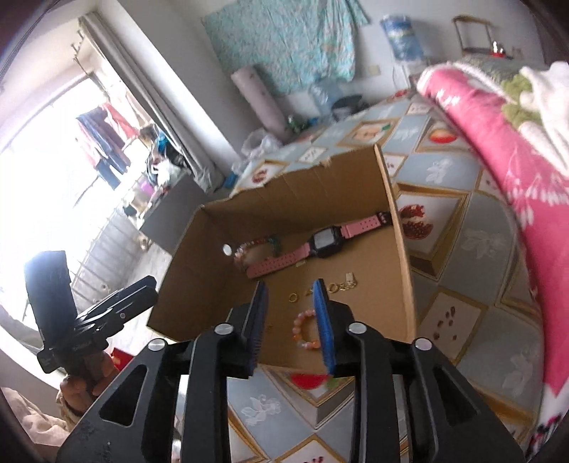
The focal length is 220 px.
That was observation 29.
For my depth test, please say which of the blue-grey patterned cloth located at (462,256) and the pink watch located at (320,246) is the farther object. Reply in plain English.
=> Between the blue-grey patterned cloth located at (462,256) and the pink watch located at (320,246), the more distant from the lens is the pink watch.
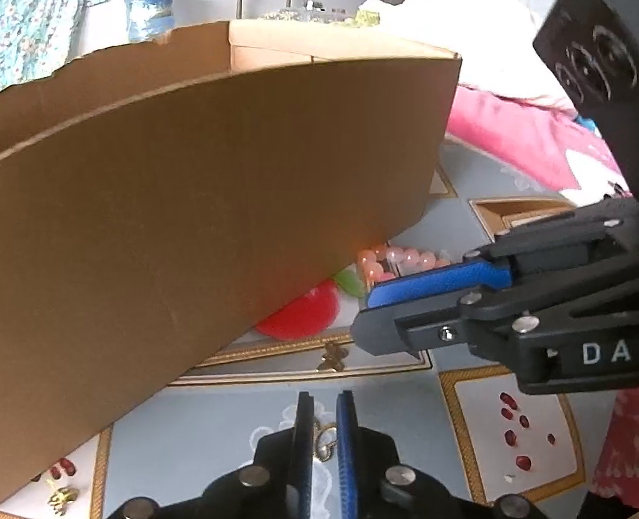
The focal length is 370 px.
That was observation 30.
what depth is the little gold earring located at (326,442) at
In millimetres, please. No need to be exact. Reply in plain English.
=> The little gold earring located at (326,442) sits 121 millimeters from the camera.
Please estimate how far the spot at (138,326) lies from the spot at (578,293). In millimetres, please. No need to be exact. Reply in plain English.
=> The distance of the spot at (138,326) from the spot at (578,293) is about 130 millimeters.
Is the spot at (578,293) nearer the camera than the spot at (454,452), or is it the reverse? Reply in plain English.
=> In the depth comparison of the spot at (578,293) and the spot at (454,452), the closer one is the spot at (578,293).
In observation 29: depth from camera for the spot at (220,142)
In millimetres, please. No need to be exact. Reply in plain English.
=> The picture puts the spot at (220,142) at a depth of 1613 millimeters.
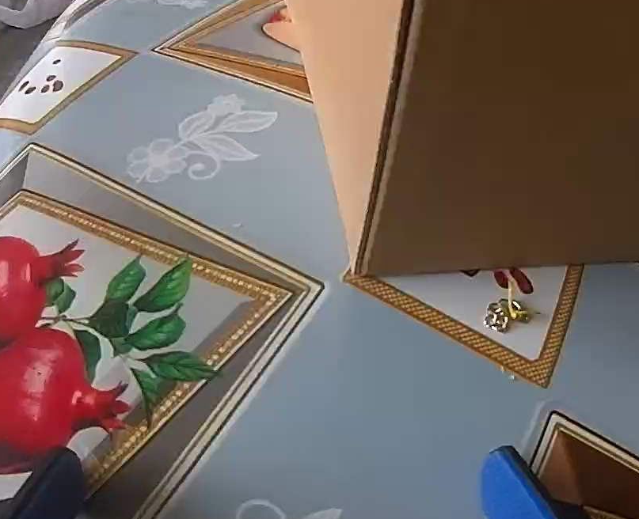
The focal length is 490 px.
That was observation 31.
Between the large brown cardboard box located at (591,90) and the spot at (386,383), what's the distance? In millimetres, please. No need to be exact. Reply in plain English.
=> Taking depth into account, the large brown cardboard box located at (591,90) and the spot at (386,383) are 84 millimeters apart.
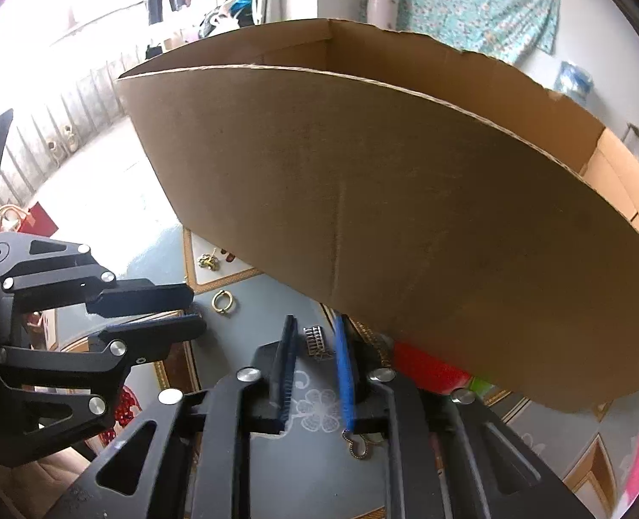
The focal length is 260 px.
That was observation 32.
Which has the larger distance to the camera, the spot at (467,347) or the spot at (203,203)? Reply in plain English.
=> Comparing how far the spot at (467,347) and the spot at (203,203) are from the camera, the farther is the spot at (203,203).
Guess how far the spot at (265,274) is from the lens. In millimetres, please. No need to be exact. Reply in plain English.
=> Measured from the camera, the spot at (265,274) is 143 millimeters away.
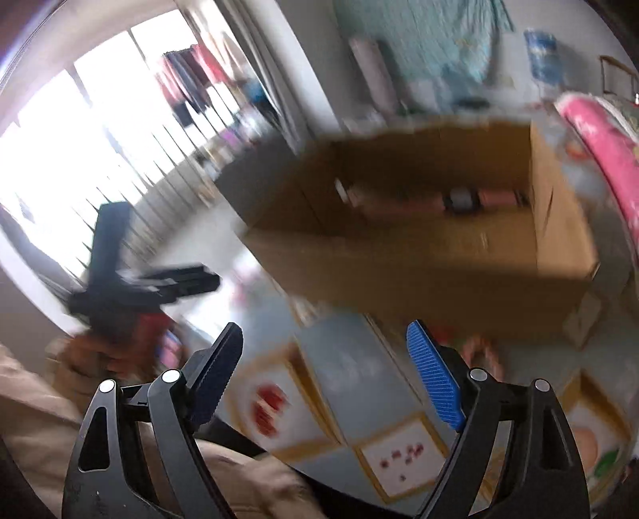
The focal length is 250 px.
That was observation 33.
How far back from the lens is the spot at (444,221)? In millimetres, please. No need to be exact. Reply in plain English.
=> The spot at (444,221) lies at roughly 273 millimeters from the camera.
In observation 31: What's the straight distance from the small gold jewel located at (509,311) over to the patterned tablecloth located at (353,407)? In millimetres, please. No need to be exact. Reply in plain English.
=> The estimated distance from the patterned tablecloth located at (353,407) to the small gold jewel located at (509,311) is 55 millimeters.
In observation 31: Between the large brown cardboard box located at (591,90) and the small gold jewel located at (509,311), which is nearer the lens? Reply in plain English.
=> Between the small gold jewel located at (509,311) and the large brown cardboard box located at (591,90), the one that comes first in depth is the large brown cardboard box.
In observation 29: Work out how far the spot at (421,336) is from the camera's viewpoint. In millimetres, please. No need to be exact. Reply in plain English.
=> The spot at (421,336) lies at roughly 170 millimeters from the camera.
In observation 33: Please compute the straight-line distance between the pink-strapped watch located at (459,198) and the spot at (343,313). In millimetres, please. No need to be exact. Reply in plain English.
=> A straight line from the pink-strapped watch located at (459,198) to the spot at (343,313) would be 198 millimeters long.
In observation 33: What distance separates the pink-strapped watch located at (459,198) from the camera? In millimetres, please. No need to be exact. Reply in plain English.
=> The pink-strapped watch located at (459,198) appears at a camera distance of 266 millimeters.
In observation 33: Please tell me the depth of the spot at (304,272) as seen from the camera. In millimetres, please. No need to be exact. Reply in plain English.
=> Along the camera's viewing axis, the spot at (304,272) is 214 millimeters out.
